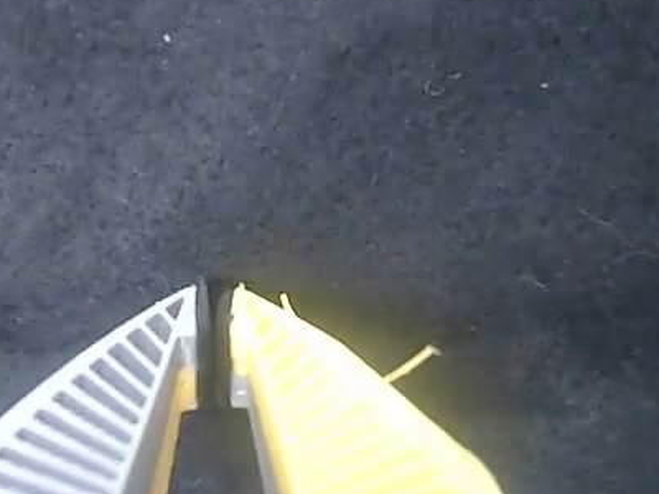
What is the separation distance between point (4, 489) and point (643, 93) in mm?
99

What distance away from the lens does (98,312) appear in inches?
4.69

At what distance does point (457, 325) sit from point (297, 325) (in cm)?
2.7

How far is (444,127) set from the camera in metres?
0.113

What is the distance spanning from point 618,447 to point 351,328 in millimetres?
46

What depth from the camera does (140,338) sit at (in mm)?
108

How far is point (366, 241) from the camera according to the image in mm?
117

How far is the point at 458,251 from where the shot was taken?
0.117 m

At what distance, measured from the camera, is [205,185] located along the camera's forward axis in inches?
4.50

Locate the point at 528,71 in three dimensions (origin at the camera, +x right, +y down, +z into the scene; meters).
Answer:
(0.029, -0.026, 0.111)

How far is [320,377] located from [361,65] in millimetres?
46

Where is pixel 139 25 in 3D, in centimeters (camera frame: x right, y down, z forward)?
(-2.8, -3.3, 10.9)

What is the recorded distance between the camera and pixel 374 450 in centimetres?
8.8

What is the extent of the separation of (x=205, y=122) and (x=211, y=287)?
0.026 metres

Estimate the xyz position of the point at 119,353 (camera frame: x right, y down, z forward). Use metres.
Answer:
(-0.029, 0.015, 0.104)

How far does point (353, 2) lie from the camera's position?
10.8 centimetres

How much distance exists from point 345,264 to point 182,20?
1.76 inches

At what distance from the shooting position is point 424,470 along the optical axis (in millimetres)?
85
